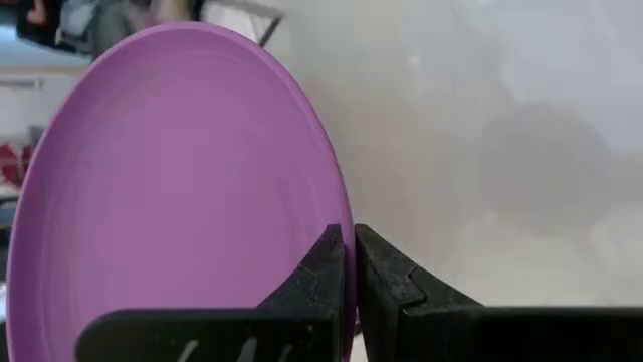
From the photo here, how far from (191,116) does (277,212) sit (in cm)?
6.7

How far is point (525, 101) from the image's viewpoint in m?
0.243

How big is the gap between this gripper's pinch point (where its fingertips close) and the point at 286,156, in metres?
0.045

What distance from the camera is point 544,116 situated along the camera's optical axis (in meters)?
0.236

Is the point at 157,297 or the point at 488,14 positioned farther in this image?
the point at 488,14

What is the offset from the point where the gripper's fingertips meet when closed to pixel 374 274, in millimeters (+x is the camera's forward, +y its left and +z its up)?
(-34, -1, -2)

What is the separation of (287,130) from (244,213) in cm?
4.3

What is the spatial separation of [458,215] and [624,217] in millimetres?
113

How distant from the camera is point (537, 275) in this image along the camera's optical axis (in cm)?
25.1

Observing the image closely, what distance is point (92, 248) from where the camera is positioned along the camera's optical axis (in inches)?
7.34

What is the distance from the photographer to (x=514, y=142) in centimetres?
25.3

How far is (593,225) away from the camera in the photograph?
22.1 centimetres

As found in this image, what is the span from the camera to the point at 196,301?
0.152m

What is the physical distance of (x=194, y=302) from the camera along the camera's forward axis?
0.152m

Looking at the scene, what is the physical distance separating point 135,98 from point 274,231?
10.9cm

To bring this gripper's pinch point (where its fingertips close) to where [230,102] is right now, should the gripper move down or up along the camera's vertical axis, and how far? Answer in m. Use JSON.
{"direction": "up", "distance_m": 0.056}

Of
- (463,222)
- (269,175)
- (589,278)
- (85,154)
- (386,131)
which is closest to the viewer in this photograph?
(269,175)

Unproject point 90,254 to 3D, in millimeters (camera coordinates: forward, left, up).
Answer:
(186, 135, -41)

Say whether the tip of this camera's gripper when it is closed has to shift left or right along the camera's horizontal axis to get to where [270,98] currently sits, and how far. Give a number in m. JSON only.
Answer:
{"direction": "left", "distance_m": 0.032}

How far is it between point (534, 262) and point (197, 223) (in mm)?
248

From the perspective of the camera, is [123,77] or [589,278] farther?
[589,278]

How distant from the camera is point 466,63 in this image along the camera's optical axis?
0.896 ft

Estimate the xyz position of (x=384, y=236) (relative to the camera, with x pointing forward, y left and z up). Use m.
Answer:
(0.366, -0.067, -0.059)

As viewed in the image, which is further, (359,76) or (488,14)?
(359,76)

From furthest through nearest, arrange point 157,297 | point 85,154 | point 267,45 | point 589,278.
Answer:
point 267,45 > point 589,278 > point 85,154 > point 157,297

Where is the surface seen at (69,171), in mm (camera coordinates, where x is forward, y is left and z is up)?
(194, 154, 8)

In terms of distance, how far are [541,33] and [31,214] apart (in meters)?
0.360
